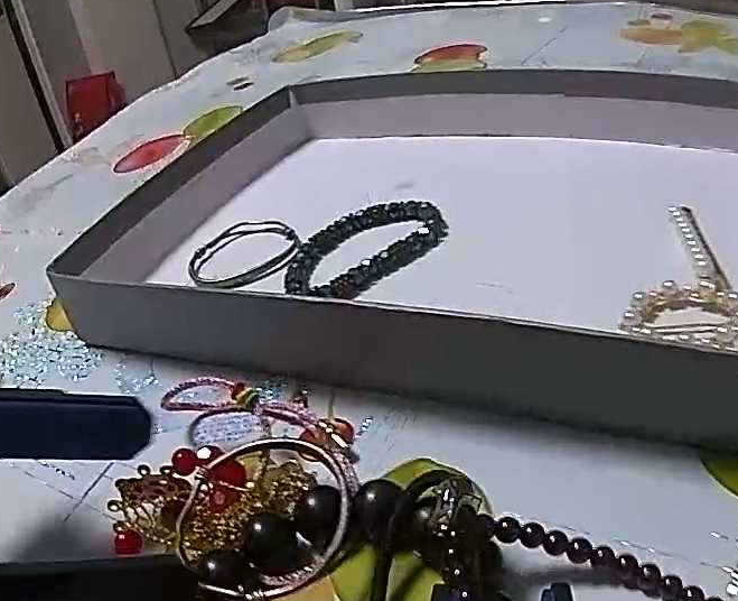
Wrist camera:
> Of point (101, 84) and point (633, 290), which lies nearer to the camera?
point (633, 290)
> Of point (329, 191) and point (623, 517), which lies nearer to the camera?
point (623, 517)
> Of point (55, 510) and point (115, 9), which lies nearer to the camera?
point (55, 510)
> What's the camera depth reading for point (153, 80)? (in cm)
249.5
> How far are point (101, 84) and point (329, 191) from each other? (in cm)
216.0
